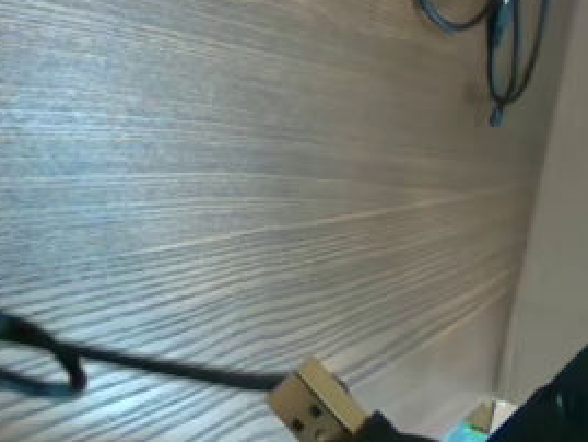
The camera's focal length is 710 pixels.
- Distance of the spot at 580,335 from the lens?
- 86.9 cm
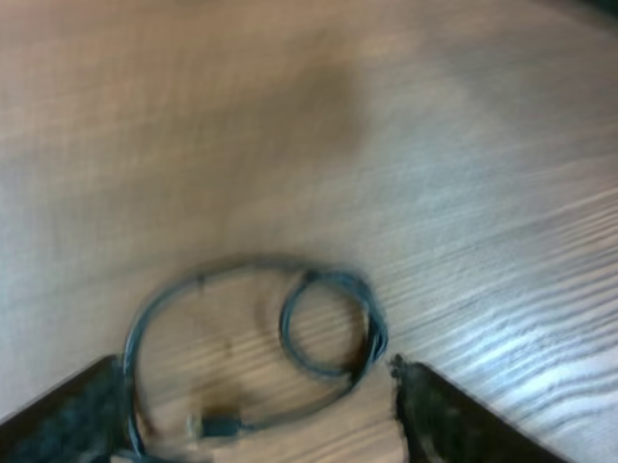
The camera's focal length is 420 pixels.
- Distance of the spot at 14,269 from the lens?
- 18.8 cm
